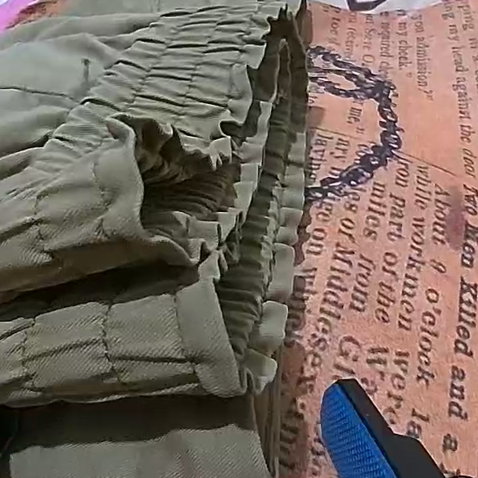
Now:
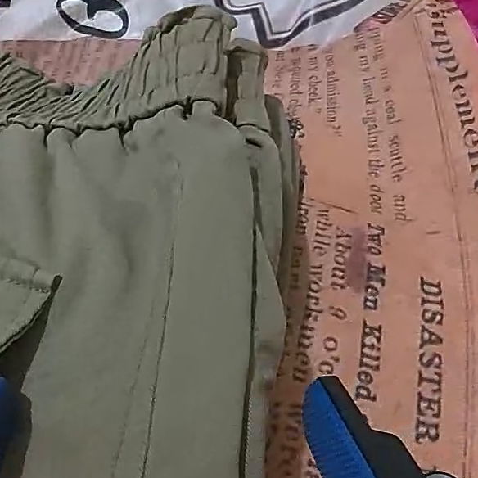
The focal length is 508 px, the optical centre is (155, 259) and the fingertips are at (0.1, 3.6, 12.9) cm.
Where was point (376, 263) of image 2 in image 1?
[473, 222]
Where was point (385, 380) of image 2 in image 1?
out of view
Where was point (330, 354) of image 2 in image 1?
[432, 306]
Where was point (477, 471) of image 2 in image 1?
out of view
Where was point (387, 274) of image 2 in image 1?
out of view
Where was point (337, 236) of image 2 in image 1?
[436, 192]
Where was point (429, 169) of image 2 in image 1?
out of view
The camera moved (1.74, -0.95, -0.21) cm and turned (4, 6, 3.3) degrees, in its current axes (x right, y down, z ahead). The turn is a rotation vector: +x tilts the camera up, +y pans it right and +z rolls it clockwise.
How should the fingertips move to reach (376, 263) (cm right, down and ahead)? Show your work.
Same point in image 1: (473, 222)
Lens distortion: too large to triangulate
Depth by eye ≈ 17.7 cm
Right of the camera ≈ 8.3 cm
Down from the camera ≈ 0.1 cm
From the fingertips = (right, down, depth) - fingertips = (8.3, 0.1, 17.7) - (0.1, 3.6, 12.9) = (8.2, -3.5, 4.8) cm
If I closed now, would that point be between the fingertips? no
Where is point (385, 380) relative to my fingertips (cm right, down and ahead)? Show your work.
Same point in image 1: out of view, so can't triangulate
Depth by eye ≈ 14.6 cm
Right of the camera ≈ 7.3 cm
Down from the camera ≈ 3.8 cm
From the fingertips = (right, down, depth) - fingertips = (7.3, 3.8, 14.6) - (0.1, 3.6, 12.9) = (7.2, 0.2, 1.7) cm
If I closed now, would that point be between the fingertips? no
